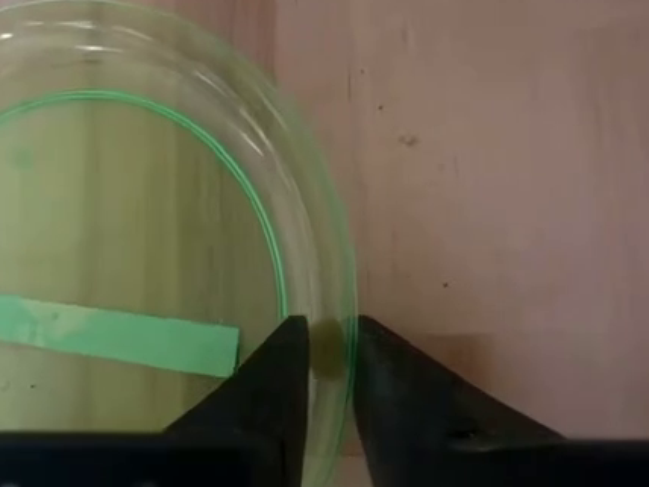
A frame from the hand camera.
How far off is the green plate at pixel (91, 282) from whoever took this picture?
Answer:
Depth: 119 mm.
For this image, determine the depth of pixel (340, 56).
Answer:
The depth is 120 mm.
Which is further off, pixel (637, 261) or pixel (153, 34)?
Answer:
Looks like pixel (153, 34).
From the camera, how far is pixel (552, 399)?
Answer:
Somewhere near 103 mm.
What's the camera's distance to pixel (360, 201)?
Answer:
Around 114 mm.
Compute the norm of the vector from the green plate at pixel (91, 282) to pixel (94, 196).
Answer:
Estimated: 22 mm.
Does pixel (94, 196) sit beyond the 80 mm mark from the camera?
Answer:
Yes.
